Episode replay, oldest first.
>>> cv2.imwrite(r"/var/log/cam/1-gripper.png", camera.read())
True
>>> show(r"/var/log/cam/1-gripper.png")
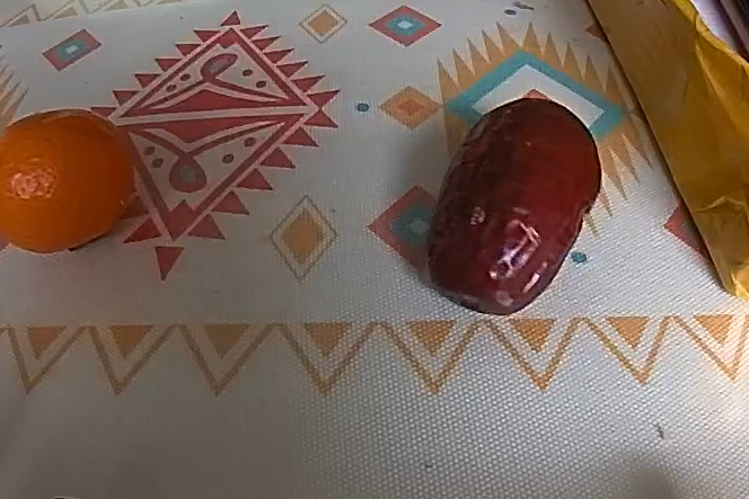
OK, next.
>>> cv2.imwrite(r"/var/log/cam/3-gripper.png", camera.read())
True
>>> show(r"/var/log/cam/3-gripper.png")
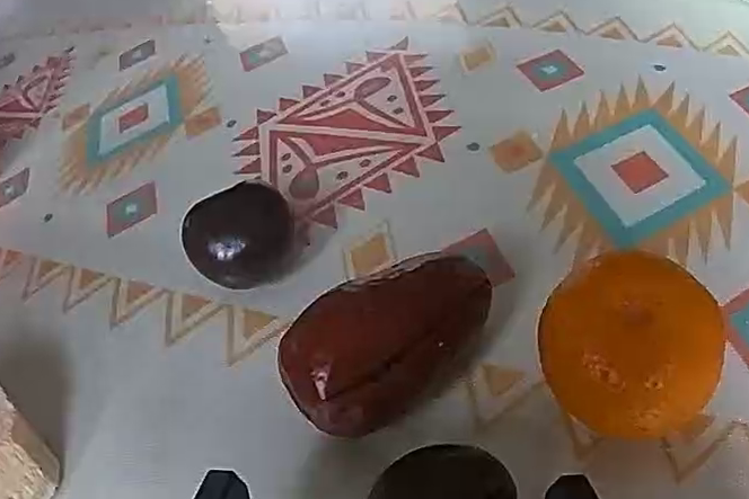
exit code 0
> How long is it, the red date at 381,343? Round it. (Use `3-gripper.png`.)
About 2 in.
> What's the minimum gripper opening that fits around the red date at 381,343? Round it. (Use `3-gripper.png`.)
My estimate is 1 in.
